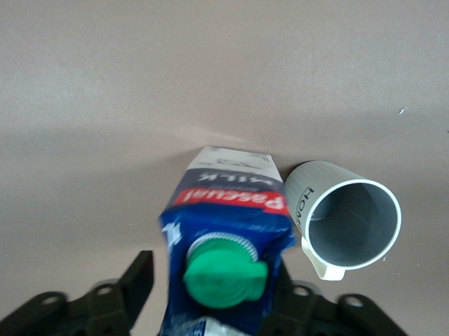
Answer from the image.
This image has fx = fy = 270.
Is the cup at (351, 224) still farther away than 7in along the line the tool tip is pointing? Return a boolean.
False

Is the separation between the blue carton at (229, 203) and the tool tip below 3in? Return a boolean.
True

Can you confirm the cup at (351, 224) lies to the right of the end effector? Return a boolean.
True

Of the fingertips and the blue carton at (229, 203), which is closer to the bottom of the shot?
The fingertips

